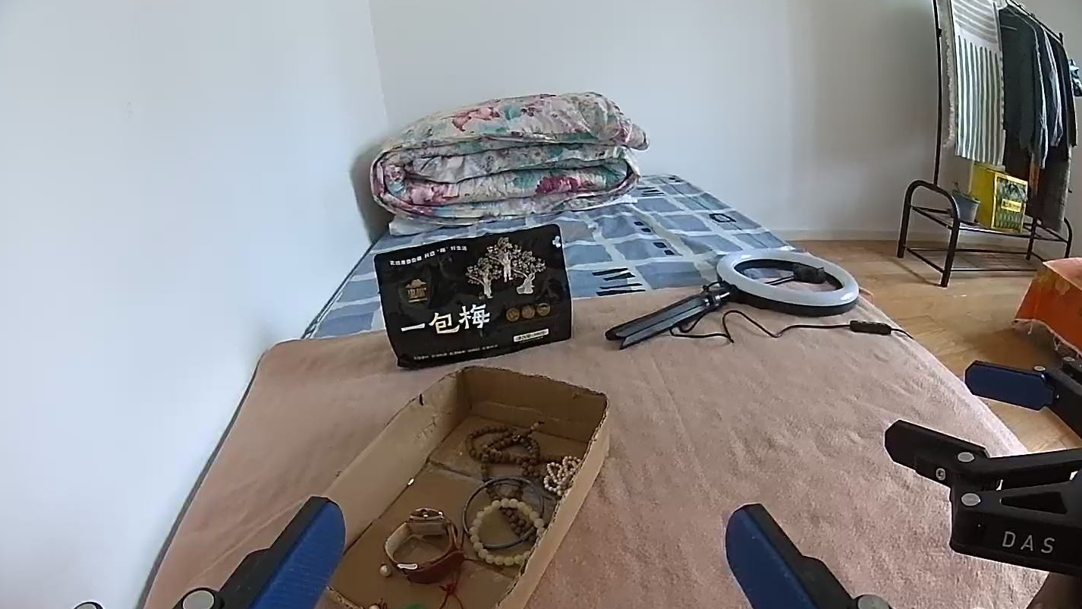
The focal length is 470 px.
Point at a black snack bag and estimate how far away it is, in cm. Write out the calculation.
Pixel: (459, 298)
Endpoints: (383, 311), (568, 281)
Span in the image = √((568 - 383)² + (311 - 281)²) = 187 px
True span ≈ 23.4 cm
Distance = focal length × true span / span in the image = 470 × 23.4 / 187 = 58.8 cm
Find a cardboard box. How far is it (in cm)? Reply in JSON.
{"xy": [416, 463], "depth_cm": 42.9}
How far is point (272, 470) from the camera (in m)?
0.450
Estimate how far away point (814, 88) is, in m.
1.401
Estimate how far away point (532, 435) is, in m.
0.461
